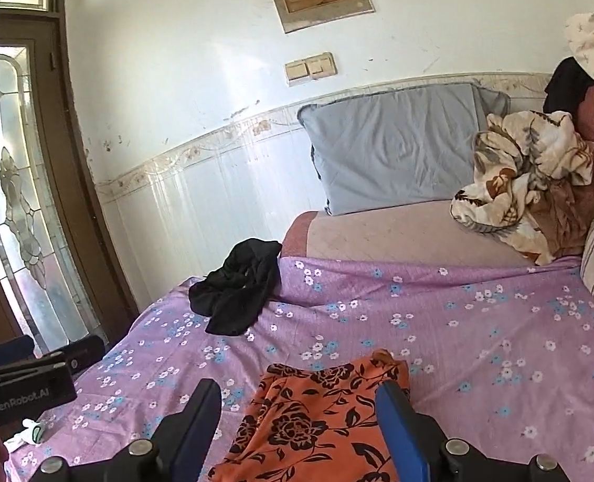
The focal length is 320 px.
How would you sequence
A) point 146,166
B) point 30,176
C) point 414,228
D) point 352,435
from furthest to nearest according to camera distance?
point 146,166 → point 30,176 → point 414,228 → point 352,435

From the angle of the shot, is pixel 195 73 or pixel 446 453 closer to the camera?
pixel 446 453

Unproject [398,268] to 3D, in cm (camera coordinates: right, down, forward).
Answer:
(25.6, 6.4, 78.5)

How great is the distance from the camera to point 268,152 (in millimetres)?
1130

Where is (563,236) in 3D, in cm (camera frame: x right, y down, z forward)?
(69.3, -5.0, 63.0)

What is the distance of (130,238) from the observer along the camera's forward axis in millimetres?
1407

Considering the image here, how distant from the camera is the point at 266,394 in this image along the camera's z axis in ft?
1.44

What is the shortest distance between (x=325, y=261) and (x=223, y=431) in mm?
519

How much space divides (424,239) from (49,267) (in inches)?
51.96

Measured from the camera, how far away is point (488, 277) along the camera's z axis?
27.53 inches

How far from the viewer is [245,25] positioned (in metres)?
1.01

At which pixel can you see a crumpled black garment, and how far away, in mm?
[237, 290], 874 mm

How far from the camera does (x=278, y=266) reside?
952mm

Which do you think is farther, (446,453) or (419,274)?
(419,274)

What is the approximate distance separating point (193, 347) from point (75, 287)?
29.17 inches

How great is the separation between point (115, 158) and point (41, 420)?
1155mm

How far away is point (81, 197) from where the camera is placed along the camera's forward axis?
1.20m

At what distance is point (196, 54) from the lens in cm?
108.5
